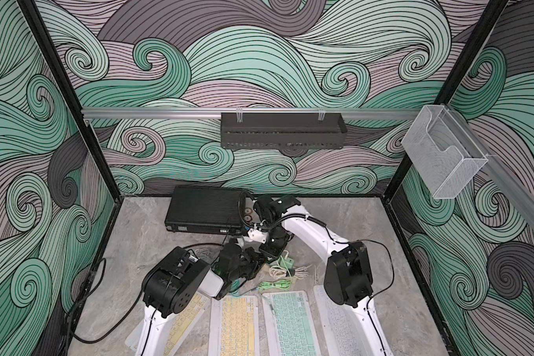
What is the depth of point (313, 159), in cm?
114.8
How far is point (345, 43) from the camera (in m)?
0.831
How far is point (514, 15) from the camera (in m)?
0.711
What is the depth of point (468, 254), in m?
0.848
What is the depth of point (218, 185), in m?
1.241
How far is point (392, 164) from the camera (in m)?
1.159
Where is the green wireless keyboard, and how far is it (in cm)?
(295, 347), 83.2 cm
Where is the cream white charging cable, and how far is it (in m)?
(283, 272), 0.927 m
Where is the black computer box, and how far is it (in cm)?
(229, 204), 112.4 cm
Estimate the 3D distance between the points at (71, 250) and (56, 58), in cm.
59.1
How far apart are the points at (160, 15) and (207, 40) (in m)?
0.136
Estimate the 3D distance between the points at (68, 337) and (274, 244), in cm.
65.2
